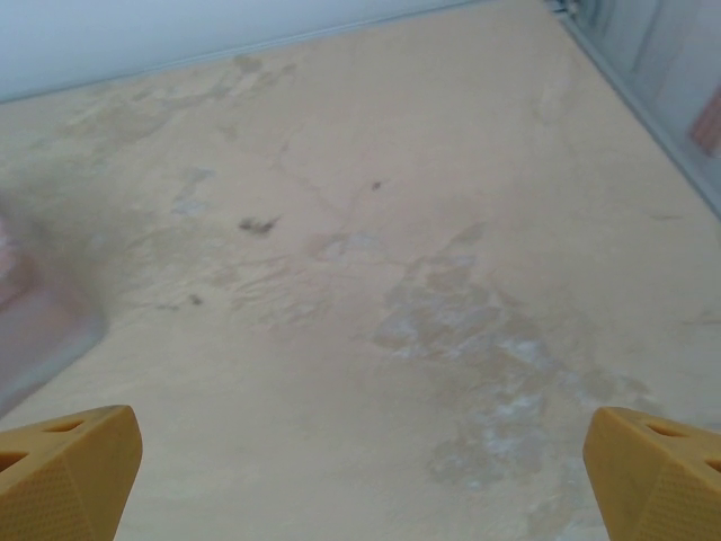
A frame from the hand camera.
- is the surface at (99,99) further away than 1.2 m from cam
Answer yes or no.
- no
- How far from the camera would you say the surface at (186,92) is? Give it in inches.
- Roughly 19 in from the viewpoint.
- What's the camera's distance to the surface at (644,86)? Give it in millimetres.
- 432 mm, roughly.
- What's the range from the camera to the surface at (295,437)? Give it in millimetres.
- Estimated at 252 mm.
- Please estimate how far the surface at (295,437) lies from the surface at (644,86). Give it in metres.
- Just about 0.46 m.
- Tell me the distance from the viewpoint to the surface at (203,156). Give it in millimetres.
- Approximately 409 mm.
